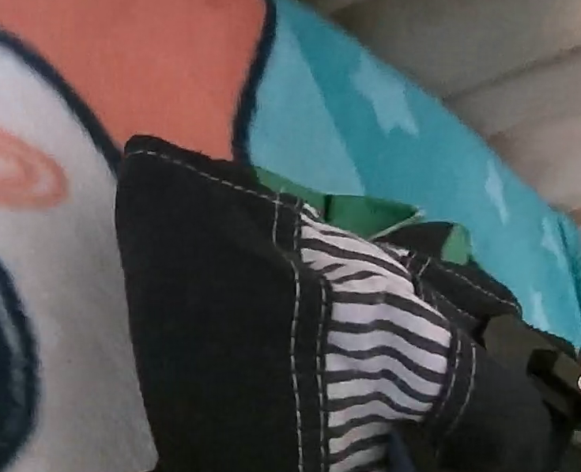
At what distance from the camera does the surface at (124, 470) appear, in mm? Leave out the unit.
124
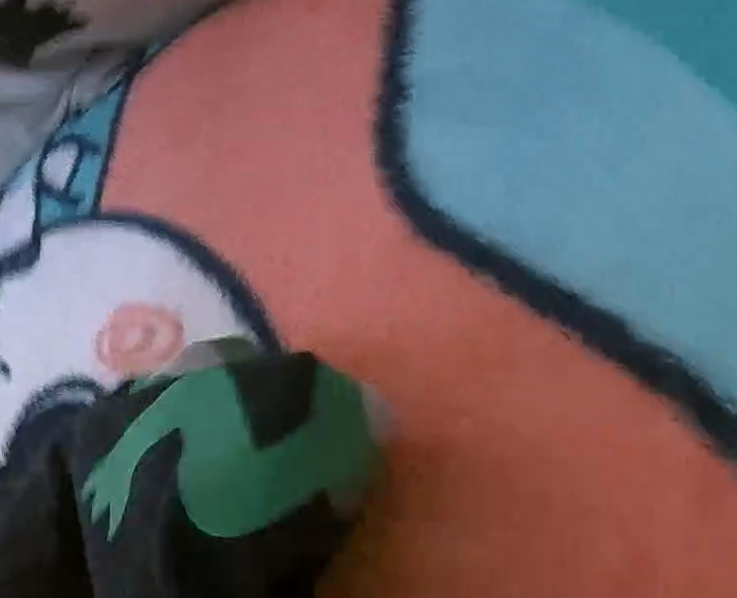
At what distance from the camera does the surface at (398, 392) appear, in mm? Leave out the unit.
117
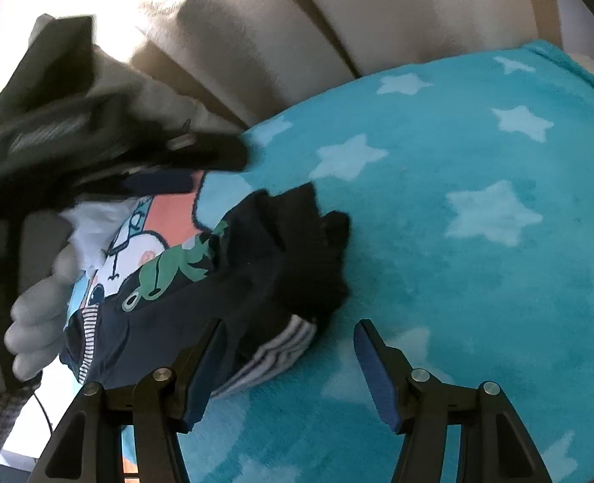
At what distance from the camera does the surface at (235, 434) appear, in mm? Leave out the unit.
127
